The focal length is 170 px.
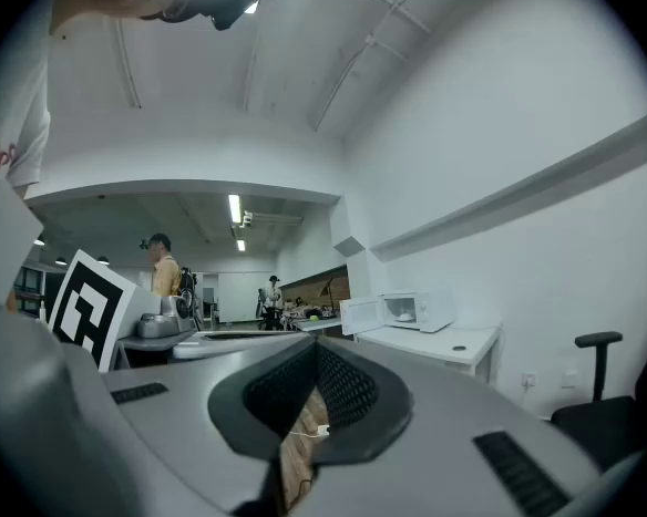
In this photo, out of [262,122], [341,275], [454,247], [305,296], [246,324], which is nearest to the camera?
[454,247]

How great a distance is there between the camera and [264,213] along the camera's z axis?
13.705 ft

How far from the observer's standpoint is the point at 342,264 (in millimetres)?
2313

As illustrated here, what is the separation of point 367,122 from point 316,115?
28.19 inches

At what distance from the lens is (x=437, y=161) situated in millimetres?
980

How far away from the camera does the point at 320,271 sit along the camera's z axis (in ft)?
9.829

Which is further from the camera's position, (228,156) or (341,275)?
(341,275)

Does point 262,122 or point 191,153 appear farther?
point 262,122

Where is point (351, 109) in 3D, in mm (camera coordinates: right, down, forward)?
(355, -1838, 1638)

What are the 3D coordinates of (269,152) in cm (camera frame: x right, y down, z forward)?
(-59.5, -118.5, 163.1)

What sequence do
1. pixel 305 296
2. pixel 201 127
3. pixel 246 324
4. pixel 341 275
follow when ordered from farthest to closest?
pixel 246 324, pixel 305 296, pixel 341 275, pixel 201 127

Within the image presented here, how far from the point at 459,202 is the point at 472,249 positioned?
33.8 centimetres

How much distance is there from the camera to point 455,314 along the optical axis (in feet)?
3.329

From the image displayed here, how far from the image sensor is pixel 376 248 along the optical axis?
1.724m

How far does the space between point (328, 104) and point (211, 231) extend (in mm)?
5463

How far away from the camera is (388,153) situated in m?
1.409

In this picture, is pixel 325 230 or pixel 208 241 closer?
pixel 325 230

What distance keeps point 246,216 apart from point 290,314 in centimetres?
249.7

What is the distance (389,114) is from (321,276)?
2765 mm

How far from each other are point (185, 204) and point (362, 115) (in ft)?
14.435

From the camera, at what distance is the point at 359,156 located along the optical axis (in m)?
1.824

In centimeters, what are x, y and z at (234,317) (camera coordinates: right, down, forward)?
(-322.5, 214.2, 548.4)

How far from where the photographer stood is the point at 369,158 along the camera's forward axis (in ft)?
5.460
